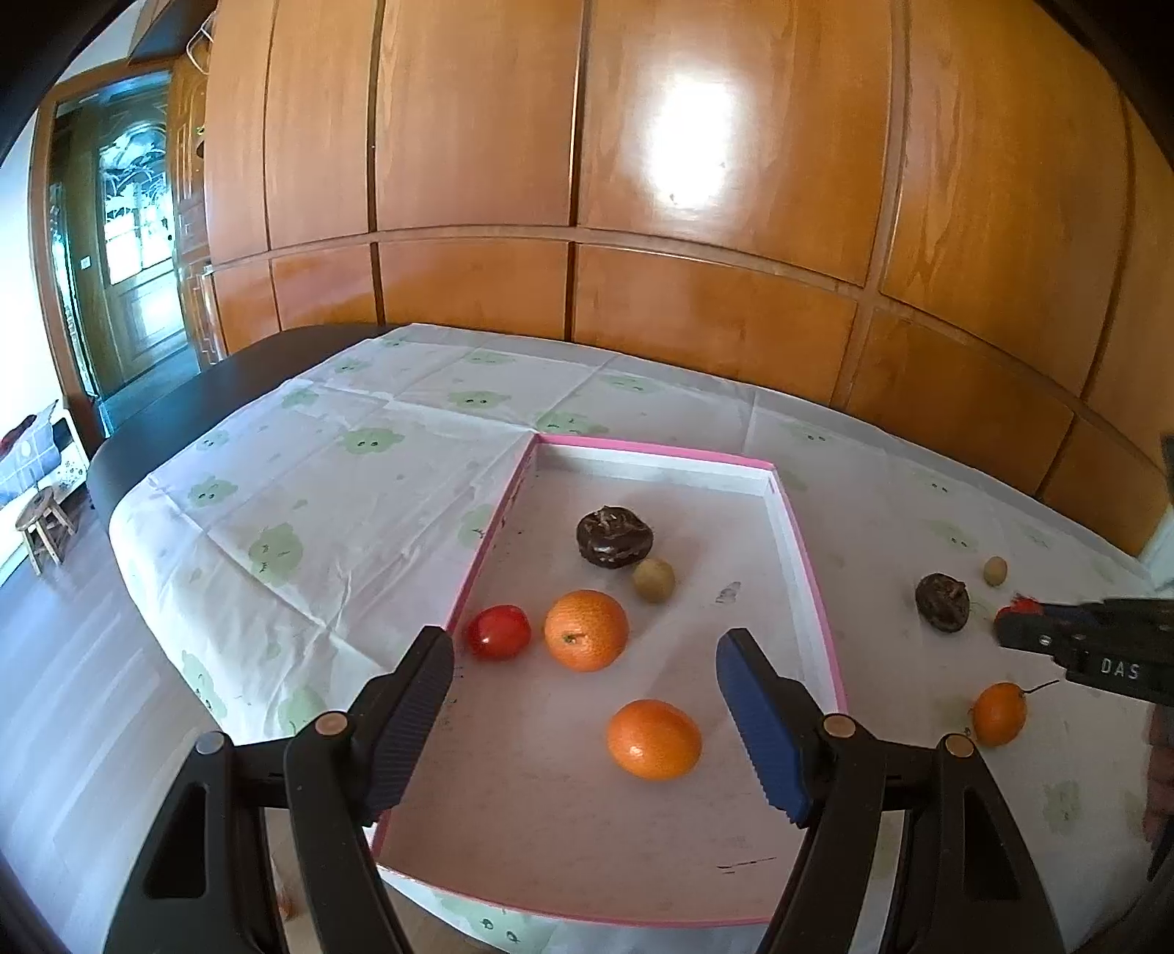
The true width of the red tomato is 1.3 inches.
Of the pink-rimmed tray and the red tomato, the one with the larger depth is the pink-rimmed tray.
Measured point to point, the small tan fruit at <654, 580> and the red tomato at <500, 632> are 3.5 inches apart.
